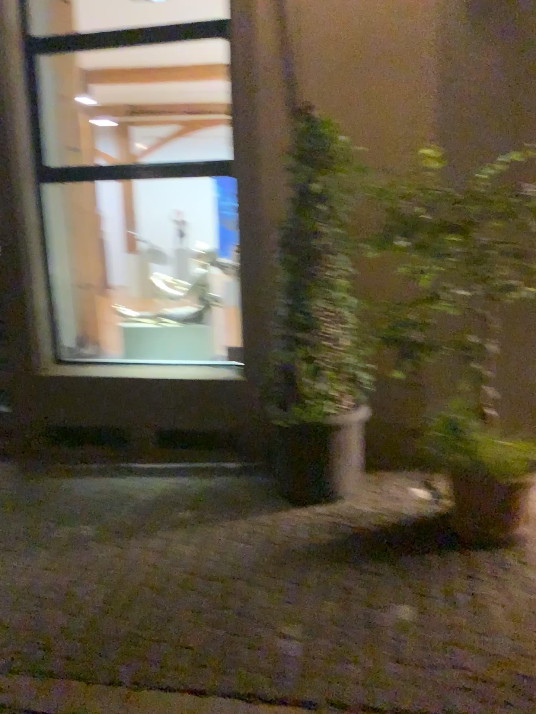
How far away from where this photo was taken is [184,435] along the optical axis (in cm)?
422

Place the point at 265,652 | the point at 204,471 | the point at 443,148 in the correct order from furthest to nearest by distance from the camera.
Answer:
the point at 204,471, the point at 443,148, the point at 265,652

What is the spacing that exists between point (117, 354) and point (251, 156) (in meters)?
1.81

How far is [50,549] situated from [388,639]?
177cm

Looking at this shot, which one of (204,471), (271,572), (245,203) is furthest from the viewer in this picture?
(204,471)

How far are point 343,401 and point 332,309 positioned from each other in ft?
1.67

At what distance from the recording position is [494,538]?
2.85 meters

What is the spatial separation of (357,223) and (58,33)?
248 cm

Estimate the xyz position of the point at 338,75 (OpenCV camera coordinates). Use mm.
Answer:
(419, -1618, 3512)

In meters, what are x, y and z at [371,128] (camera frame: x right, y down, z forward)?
(0.63, -1.32, 3.56)

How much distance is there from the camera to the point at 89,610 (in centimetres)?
257

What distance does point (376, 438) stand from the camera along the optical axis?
370cm

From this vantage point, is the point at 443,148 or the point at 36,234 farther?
the point at 36,234

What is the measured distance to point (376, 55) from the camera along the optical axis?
11.3ft

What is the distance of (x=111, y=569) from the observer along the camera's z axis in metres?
2.88

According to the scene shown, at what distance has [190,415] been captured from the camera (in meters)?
4.16

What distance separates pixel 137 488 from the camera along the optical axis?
3.74 metres

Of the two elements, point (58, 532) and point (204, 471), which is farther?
point (204, 471)

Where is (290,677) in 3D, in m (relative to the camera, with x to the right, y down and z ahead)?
(0.08, 1.18, 2.14)

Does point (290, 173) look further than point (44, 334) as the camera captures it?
No

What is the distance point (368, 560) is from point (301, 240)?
1.77m

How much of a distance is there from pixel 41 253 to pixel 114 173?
2.57 feet

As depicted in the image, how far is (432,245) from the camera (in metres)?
2.62
